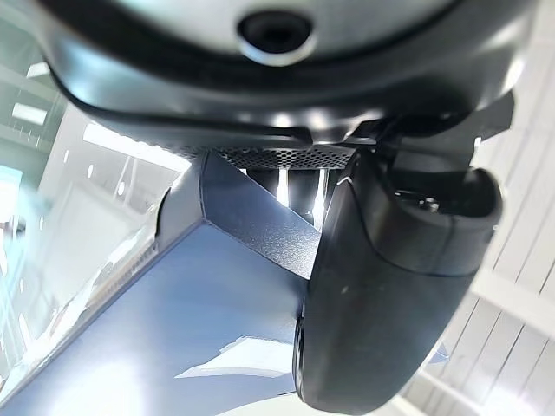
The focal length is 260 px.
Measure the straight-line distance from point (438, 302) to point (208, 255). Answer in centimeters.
Roughly 6.4 centimeters.
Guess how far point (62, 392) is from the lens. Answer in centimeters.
Point (62, 392) sits about 11.8 centimeters away.
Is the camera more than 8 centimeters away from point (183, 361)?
Yep.
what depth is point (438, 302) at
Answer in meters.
It's about 0.062 meters away.
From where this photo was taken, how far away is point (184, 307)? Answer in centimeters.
Approximately 9.8 centimeters.
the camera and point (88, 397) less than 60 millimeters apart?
Nope.
